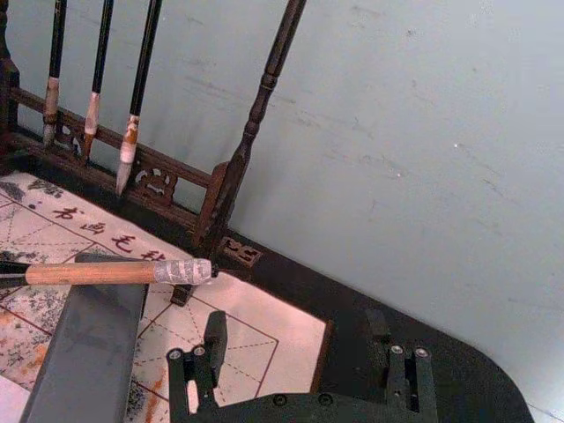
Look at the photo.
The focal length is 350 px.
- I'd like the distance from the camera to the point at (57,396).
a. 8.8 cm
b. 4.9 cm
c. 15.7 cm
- c.
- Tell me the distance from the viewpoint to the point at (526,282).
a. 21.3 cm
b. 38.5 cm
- b.
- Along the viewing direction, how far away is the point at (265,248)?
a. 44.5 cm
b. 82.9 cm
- a.
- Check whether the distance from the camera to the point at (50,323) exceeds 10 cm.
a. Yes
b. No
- a.
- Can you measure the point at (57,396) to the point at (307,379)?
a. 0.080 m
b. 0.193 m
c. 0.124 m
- b.
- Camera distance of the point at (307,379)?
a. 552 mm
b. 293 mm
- b.
